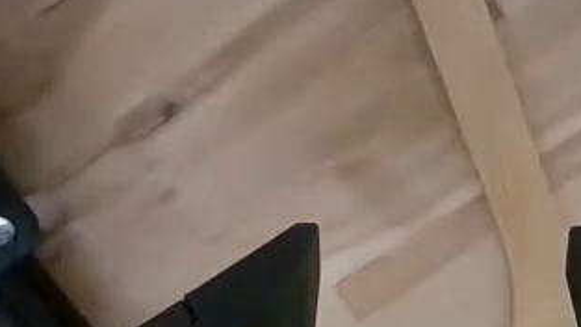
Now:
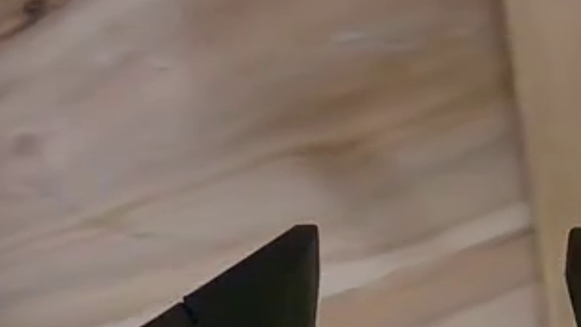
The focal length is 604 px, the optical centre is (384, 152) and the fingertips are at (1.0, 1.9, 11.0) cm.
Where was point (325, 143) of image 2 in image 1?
[348, 163]
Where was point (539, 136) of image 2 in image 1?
[473, 137]
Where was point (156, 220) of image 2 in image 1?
[251, 230]
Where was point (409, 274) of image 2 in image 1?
[413, 238]
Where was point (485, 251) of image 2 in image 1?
[458, 215]
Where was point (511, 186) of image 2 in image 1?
[464, 171]
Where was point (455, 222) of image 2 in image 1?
[435, 199]
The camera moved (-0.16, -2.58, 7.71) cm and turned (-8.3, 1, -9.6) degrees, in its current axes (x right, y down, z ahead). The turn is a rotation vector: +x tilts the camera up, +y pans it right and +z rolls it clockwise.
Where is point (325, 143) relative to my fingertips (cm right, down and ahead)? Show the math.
Same point in image 1: (348, 163)
Lens distortion: small
With the camera's turn undone = (348, 163) rotated by (8.3, -1, 9.6) degrees = (343, 68)
Parallax in y = 68 - 143 = -75 px
Pixels from centre = 68 - 152 = -84 px
Depth = (focal length · move down - pixels from centre · move ahead) / parallax = (604 · (-2.58) - (-84) · 7.71) / (-75) = (-1558.32 - (-647.64)) / (-75) = -910.68 / (-75) = 12.1 cm
Right of the camera = (x - centre x) · depth / focal length = (325 - 384) · 12.1 / 604 = -1.2 cm
Down from the camera = (y - centre y) · depth / focal length = (143 - 152) · 12.1 / 604 = -0.2 cm
Offset = (right, down, depth) - fingertips = (-1.2, -0.2, 12.1) - (1.0, 1.9, 11.0) = (-2.2, -2.1, 1.1) cm
If I closed now, would that point be between the fingertips? no
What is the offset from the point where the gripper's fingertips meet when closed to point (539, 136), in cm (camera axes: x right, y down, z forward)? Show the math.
Same point in image 1: (473, 137)
Lens distortion: small
With the camera's turn undone = (473, 137) rotated by (8.3, -1, 9.6) degrees = (472, 64)
Parallax in y = 64 - 136 = -72 px
Pixels from centre = 64 - 152 = -88 px
Depth = (focal length · move down - pixels from centre · move ahead) / parallax = (604 · (-2.58) - (-88) · 7.71) / (-72) = (-1558.32 - (-678.48)) / (-72) = -879.84 / (-72) = 12.2 cm
Right of the camera = (x - centre x) · depth / focal length = (539 - 384) · 12.2 / 604 = 3.1 cm
Down from the camera = (y - centre y) · depth / focal length = (136 - 152) · 12.2 / 604 = -0.3 cm
Offset = (right, down, depth) - fingertips = (3.1, -0.3, 12.2) - (1.0, 1.9, 11.0) = (2.1, -2.2, 1.2) cm
If I closed now, would that point be between the fingertips? no
